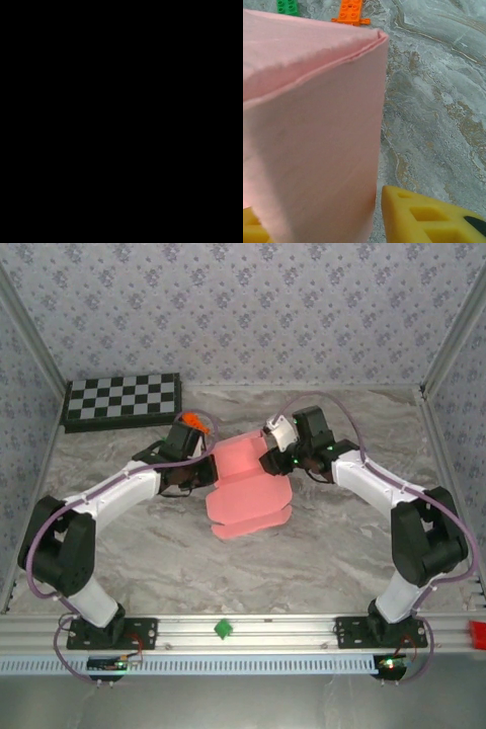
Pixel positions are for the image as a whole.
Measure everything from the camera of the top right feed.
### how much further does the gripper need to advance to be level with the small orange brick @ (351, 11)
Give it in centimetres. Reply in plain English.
Projected onto the approach axis, the distance from the fingertips to the small orange brick @ (351, 11) comes to 26.5 cm.

